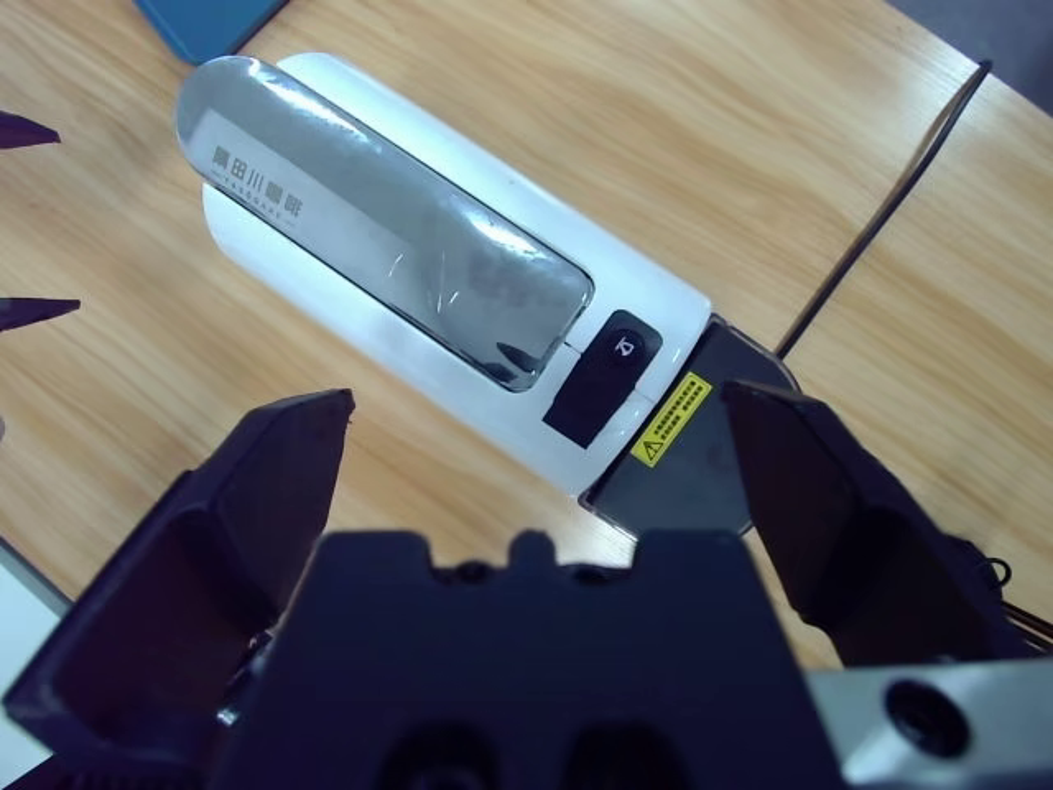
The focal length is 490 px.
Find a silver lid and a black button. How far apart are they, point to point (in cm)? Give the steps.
Silver lid: at (389, 214), depth ~ 17.3 cm
Black button: at (604, 371), depth ~ 16.7 cm
Offset across the image ~ 9.4 cm
Depth offset = 17.3 - 16.7 = 0.6 cm
Total distance = sqrt(offset across the image**2 + depth offset**2) = sqrt(9.4**2 + 0.6**2) = 9.4 cm
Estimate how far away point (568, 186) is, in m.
0.382
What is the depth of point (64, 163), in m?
0.421
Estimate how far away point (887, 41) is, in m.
0.353
